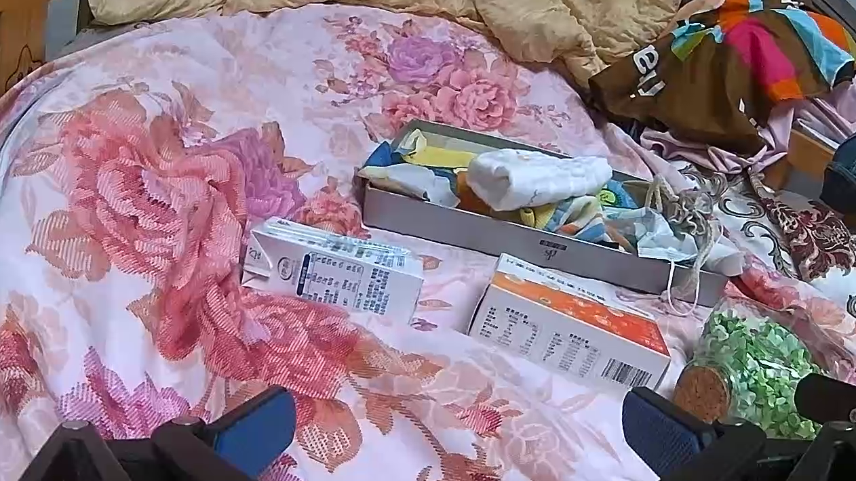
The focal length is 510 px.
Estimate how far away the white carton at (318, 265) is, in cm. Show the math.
Physical span ≈ 11.0 cm
Endpoints: (248, 247), (420, 292)
Span in the image = √((420 - 248)² + (292 - 247)²) = 178 px
Depth = focal length · physical span / span in the image = 510 · 11.0 / 178 = 31.5 cm
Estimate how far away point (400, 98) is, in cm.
70.6
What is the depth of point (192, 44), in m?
0.443
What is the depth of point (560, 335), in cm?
30.6
